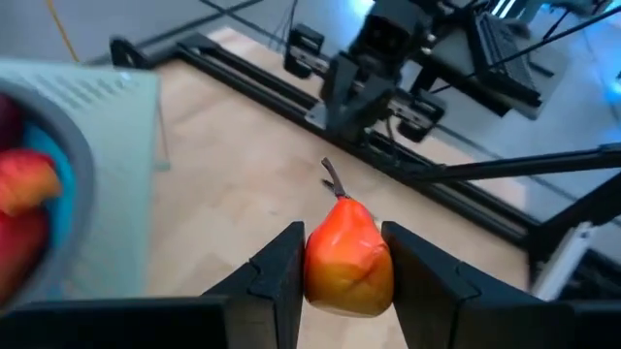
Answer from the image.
**Suppose a leash fixed at the camera lets a toy go as far as the small orange-red pear at (347,262) at most. Could the toy get to the fruit at (29,179)?**
No.

**To touch the fruit at (29,179), would the camera have to travel farther than the small orange-red pear at (347,262) is from it?**
Yes.

**To put the fruit at (29,179) on the opposite side of the small orange-red pear at (347,262) in the camera's view, should it be moved right or left?**
Right.

**Scanning the image column by column from left to right, which do you reach first, the small orange-red pear at (347,262) or the fruit at (29,179)?**
The fruit.

**Sweeping a ruler's edge bottom-to-top across the picture, which object does it meet first, the fruit at (29,179) or the small orange-red pear at (347,262)?**
The small orange-red pear.

**If this photo were flipped upside down, would the small orange-red pear at (347,262) appear above the fruit at (29,179)?**
Yes.

